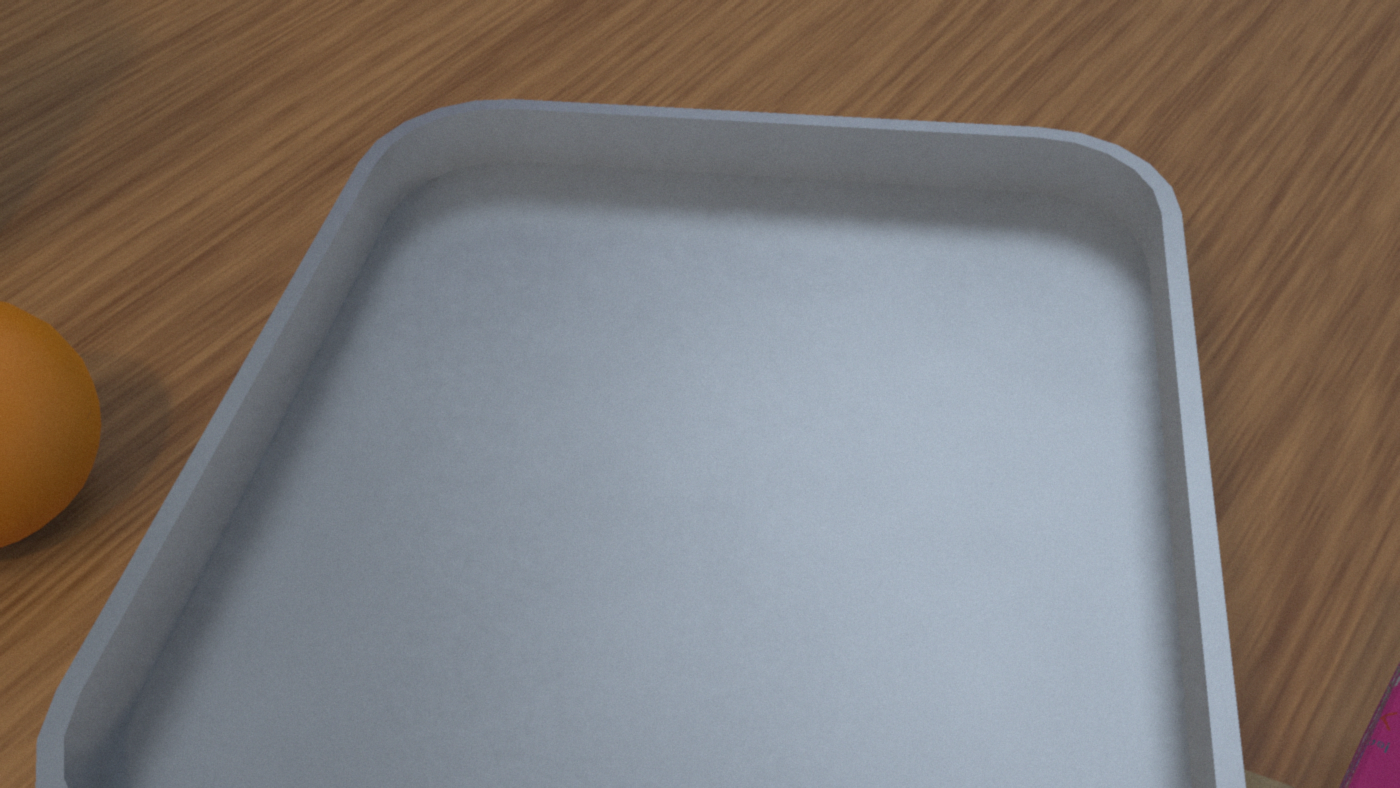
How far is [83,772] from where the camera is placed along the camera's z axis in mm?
283

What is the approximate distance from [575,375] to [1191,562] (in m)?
0.157

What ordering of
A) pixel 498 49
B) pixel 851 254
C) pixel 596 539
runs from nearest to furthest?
pixel 596 539
pixel 851 254
pixel 498 49

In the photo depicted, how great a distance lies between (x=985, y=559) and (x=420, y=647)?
0.126 m

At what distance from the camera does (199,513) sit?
32.5 centimetres

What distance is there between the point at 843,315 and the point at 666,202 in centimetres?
7.1

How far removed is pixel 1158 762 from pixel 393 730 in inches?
6.05

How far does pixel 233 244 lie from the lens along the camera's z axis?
0.422m

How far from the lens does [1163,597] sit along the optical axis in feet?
1.019

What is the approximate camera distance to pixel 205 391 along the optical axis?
377 millimetres

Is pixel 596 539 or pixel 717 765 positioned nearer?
pixel 717 765

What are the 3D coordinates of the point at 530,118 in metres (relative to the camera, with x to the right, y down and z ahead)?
(-0.050, -0.082, 0.427)

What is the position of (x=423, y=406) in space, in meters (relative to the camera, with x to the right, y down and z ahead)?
(-0.070, 0.003, 0.364)

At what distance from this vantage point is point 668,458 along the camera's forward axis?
1.138 feet

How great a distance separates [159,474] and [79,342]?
0.203 feet

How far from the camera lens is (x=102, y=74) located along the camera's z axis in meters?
0.494

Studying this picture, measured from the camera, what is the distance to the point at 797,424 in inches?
13.90

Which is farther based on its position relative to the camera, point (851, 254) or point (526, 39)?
point (526, 39)

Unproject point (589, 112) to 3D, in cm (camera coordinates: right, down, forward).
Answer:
(-3.2, -8.3, 42.2)

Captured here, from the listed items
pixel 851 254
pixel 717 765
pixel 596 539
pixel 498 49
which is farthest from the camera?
pixel 498 49

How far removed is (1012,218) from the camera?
407mm

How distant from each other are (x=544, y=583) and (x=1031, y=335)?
14.3 cm

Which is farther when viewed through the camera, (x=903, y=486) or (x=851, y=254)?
(x=851, y=254)
